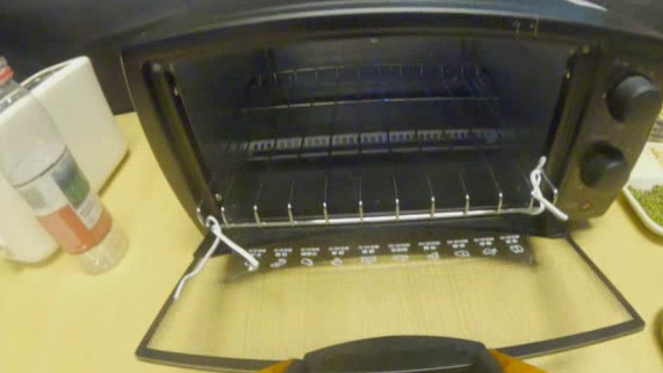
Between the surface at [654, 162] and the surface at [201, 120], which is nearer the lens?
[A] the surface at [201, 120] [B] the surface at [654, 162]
[A]
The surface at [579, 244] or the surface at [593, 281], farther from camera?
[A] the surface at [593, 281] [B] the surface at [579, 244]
[B]
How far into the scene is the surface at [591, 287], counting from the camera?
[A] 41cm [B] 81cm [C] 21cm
[C]
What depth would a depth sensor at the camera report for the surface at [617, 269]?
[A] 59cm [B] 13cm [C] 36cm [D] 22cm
[D]
